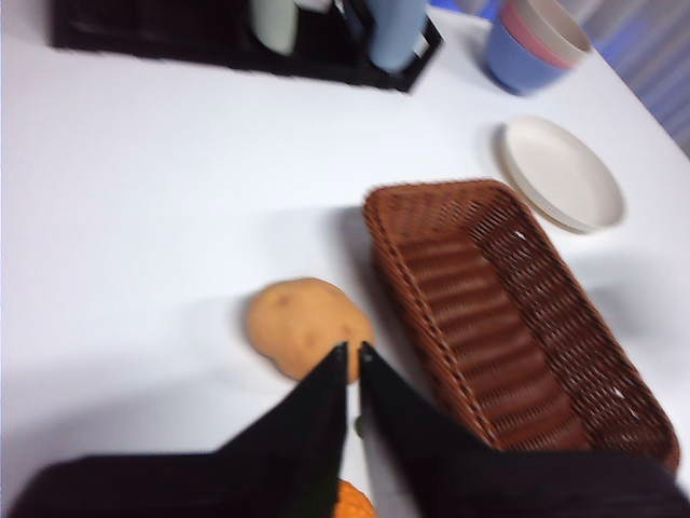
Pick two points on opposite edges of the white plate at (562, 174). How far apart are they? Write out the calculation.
Real size: about 19.2 cm
Edge pixels: (505, 123), (608, 226)
Size in the image = sqrt((608 - 505)^2 + (226 - 123)^2) = 146 px
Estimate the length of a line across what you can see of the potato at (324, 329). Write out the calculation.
Real size: about 8.9 cm
Edge pixels: (243, 326), (373, 331)
Size in the image = sqrt((373 - 243)^2 + (331 - 326)^2) = 130 px
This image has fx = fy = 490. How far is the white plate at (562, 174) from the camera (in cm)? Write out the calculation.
Distance = focal length * real size / size in the image = 490 * 19.2 / 146 = 64.4 cm
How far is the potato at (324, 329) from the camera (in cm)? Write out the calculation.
Distance = focal length * real size / size in the image = 490 * 8.9 / 130 = 33.5 cm
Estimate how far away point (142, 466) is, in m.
0.055
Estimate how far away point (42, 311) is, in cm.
30.6
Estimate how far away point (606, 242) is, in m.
0.653
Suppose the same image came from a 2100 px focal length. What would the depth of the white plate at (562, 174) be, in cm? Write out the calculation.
Distance = focal length * real size / size in the image = 2100 * 19.2 / 146 = 276.2 cm
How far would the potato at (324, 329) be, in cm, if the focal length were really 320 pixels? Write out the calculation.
Distance = focal length * real size / size in the image = 320 * 8.9 / 130 = 21.9 cm
